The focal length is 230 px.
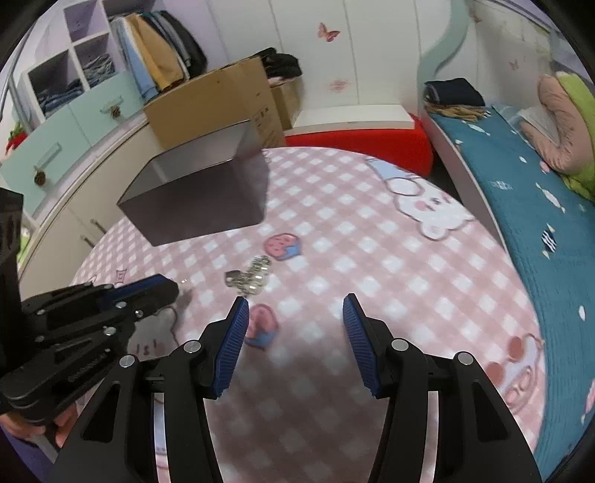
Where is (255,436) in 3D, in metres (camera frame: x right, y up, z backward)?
(-0.022, -0.110, -0.099)

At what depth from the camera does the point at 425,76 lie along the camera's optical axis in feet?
2.90

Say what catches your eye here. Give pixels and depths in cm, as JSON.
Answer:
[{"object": "round desk", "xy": [372, 261], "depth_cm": 15.6}]

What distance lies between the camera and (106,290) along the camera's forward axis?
0.405 feet

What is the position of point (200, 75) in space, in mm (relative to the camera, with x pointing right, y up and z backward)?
(-349, 647, -636)

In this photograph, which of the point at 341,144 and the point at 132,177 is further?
the point at 341,144

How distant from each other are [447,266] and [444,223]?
0.04 metres

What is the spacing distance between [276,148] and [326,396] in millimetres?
290

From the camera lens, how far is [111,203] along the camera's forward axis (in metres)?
0.65

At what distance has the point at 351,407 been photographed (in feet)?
0.33

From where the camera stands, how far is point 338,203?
0.654 feet

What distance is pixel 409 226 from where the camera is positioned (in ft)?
0.54

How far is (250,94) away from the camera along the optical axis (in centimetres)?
70.8

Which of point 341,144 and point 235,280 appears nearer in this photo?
point 235,280

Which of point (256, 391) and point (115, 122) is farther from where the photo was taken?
point (115, 122)

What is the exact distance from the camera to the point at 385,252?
0.16 metres

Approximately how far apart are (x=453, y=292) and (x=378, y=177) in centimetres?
13.3

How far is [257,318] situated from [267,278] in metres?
0.03
